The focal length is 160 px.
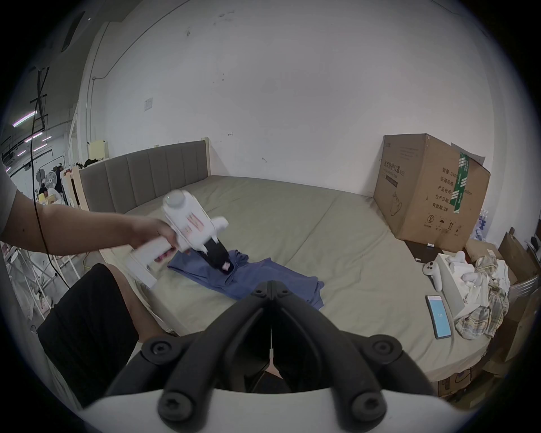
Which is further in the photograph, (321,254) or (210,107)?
(210,107)

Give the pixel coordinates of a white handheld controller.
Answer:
[432,271]

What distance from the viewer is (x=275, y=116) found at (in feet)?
3.661

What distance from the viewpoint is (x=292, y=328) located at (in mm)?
66

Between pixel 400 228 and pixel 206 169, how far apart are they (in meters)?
1.607

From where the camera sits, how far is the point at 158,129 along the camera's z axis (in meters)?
1.525

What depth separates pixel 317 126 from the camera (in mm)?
1050

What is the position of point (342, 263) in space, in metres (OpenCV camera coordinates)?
(0.239, 0.154, 0.478)

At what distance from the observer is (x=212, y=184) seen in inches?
47.42

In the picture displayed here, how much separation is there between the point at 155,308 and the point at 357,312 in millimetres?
580

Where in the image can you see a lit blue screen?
(438, 315)

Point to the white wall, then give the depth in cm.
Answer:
(293, 88), 96.5 cm

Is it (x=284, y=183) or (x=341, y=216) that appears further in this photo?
(x=284, y=183)

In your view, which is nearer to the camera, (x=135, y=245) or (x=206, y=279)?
(x=135, y=245)

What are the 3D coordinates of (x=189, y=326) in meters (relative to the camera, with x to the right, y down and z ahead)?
(-0.185, 0.251, 0.279)

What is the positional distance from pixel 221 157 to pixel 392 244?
4.923 ft

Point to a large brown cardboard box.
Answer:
(430, 193)

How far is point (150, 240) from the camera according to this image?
0.822 feet

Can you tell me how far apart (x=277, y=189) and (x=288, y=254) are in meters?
0.680

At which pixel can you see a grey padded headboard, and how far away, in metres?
[147, 170], 0.852 metres

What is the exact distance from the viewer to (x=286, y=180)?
132.8 cm

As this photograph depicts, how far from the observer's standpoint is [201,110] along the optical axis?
126.8cm
